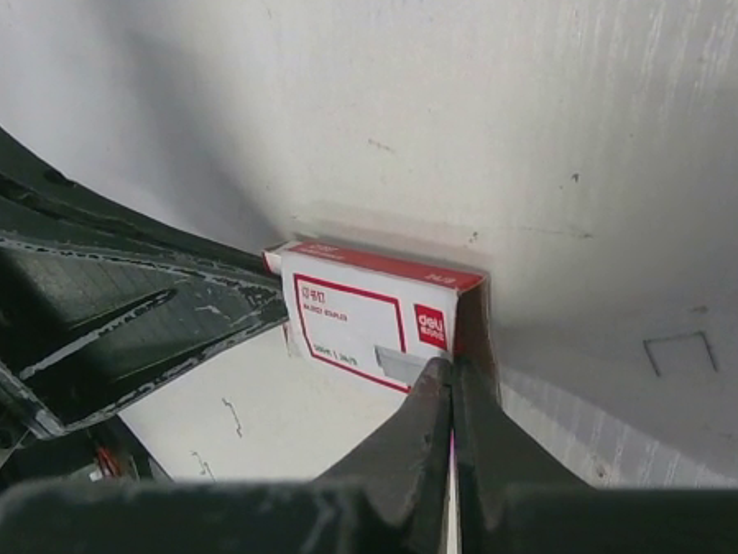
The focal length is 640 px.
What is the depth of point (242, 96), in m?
0.19
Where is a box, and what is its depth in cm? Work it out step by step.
Pixel: (370, 314)
Endpoints: (366, 382), (391, 256)
Span in the image = sqrt((391 - 366)^2 + (382 - 256)^2) = 128 px
Physical span ≈ 3.5 cm
Depth = focal length * physical span / span in the image = 640 * 3.5 / 128 = 17.5 cm
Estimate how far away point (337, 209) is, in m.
0.18
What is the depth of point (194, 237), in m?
0.20
